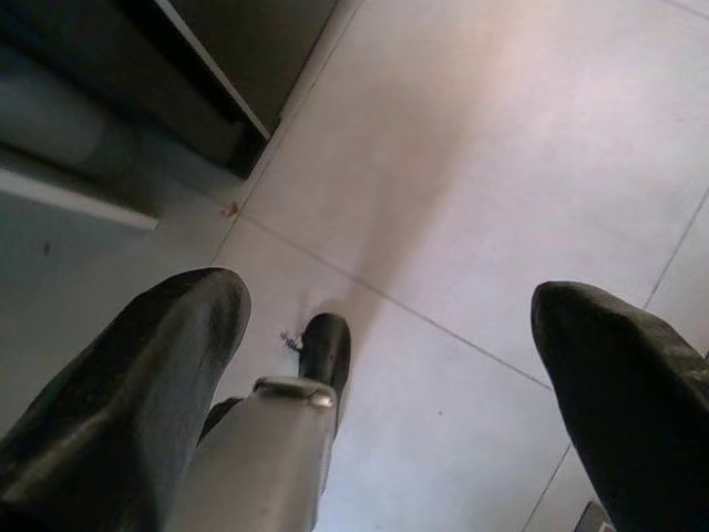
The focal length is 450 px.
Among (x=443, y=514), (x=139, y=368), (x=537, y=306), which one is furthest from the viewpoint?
(x=443, y=514)

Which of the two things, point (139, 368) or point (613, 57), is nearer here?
point (139, 368)

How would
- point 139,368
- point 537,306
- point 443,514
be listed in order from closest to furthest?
point 139,368 < point 537,306 < point 443,514

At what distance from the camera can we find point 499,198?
0.639 meters

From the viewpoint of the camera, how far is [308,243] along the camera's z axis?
25.91 inches

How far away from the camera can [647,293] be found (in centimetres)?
62.0

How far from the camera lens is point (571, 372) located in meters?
0.086

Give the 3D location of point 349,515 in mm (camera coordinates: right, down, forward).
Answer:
(-8, 360, 632)

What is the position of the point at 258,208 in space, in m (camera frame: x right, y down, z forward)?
(-0.145, -0.078, 0.676)

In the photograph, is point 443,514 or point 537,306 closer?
point 537,306

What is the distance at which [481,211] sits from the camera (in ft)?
2.095

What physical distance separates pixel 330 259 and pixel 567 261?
0.334m

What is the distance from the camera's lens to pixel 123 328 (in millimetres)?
68

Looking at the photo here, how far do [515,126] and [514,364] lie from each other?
33.8 cm

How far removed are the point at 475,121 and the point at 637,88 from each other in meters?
0.235

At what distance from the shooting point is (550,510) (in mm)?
617

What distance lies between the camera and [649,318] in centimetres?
7.4

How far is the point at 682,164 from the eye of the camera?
62.8 cm

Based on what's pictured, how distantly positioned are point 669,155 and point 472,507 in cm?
56.4

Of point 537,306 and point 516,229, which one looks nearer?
point 537,306

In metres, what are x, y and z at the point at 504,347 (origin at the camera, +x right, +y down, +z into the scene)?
(0.209, 0.121, 0.629)

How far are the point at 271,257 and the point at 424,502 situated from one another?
0.407 m

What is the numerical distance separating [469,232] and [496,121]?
167mm
